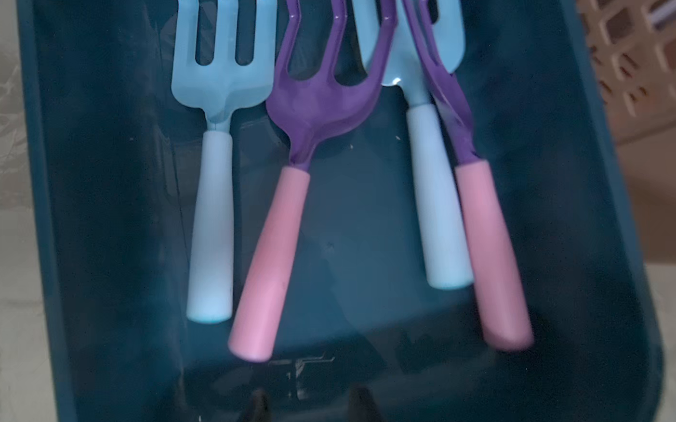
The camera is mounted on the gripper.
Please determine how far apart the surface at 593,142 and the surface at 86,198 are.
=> 0.225 m
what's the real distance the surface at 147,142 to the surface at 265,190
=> 0.069 m
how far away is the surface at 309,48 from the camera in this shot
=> 0.203 m
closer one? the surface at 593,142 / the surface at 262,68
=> the surface at 593,142
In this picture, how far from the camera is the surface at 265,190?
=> 0.190 m
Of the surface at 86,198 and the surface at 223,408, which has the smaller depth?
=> the surface at 86,198
